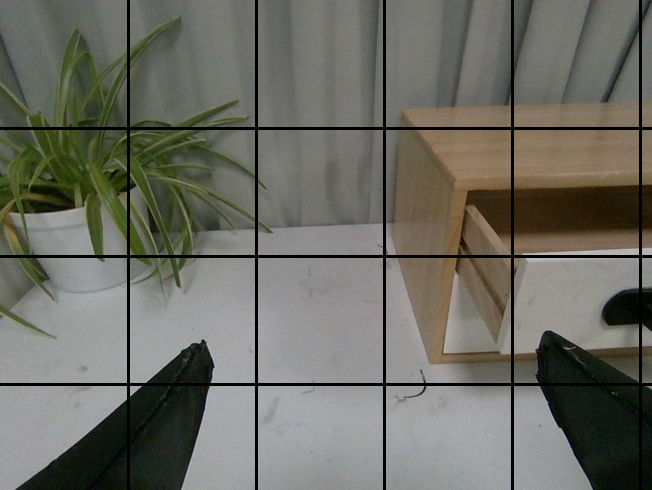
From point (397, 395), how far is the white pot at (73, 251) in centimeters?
Around 42.8cm
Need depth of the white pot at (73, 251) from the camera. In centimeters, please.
Around 50.8cm
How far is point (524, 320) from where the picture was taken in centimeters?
Around 26.8cm
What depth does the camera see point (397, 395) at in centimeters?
Around 39.8cm
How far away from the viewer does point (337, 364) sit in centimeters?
Around 43.5cm
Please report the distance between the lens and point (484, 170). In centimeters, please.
Around 33.4cm
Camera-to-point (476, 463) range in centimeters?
Around 33.7cm
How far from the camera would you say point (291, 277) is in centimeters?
Around 57.4cm
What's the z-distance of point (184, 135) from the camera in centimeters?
Around 57.4cm
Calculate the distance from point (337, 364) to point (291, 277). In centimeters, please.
Around 17.3cm
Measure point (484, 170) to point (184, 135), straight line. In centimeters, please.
Around 42.0cm
